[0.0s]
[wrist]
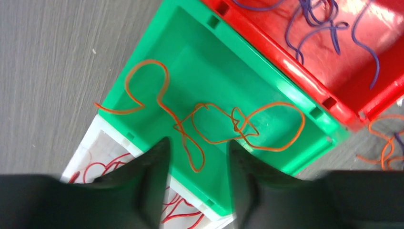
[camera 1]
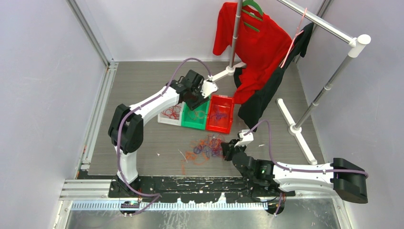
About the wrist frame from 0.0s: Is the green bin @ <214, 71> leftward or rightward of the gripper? right
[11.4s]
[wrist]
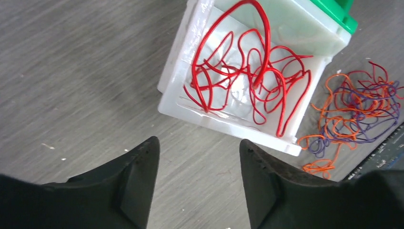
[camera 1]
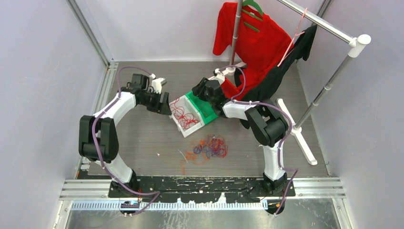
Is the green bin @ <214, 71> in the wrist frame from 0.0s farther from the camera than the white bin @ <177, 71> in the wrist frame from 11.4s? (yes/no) yes
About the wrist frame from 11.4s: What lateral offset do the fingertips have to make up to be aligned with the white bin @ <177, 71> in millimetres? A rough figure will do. left 14 mm
